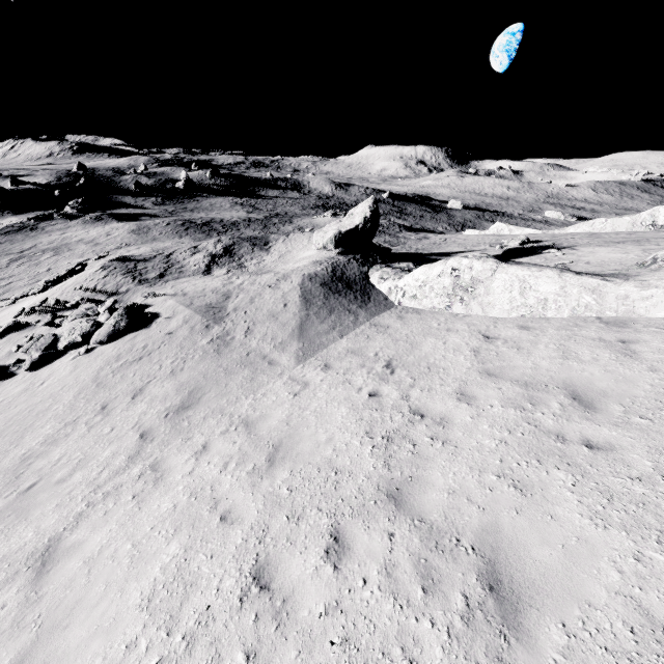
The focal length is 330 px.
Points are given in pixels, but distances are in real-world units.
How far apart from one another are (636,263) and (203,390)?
18378 mm

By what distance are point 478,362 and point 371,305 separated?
6312 mm

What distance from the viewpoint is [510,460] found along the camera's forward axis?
17.4ft

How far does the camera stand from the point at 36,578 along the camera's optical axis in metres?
5.43

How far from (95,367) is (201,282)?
28.1ft

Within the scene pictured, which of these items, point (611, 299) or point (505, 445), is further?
point (611, 299)

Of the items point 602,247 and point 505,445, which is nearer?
point 505,445

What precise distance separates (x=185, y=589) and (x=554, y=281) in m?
11.9

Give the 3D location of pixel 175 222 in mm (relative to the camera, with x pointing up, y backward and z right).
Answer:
(14970, -45406, -21355)

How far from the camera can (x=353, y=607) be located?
3.88 metres

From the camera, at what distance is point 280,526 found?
5.20 metres

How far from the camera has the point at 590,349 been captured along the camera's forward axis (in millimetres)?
7820

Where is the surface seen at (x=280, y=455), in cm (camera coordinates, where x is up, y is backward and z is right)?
(-254, -680, -105)

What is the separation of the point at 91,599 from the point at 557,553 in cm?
633

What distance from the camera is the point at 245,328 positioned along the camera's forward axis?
511 inches

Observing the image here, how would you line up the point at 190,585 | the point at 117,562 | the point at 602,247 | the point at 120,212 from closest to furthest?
the point at 190,585 < the point at 117,562 < the point at 602,247 < the point at 120,212

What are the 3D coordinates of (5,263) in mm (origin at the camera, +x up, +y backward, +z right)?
(6864, -33031, -32464)

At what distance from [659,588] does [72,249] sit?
154 feet

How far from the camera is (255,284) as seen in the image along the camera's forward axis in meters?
17.2

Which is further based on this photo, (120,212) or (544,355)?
(120,212)

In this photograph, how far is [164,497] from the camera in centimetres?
646

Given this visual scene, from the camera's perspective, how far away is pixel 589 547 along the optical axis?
386 cm

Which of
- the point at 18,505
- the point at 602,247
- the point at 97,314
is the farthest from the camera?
the point at 602,247
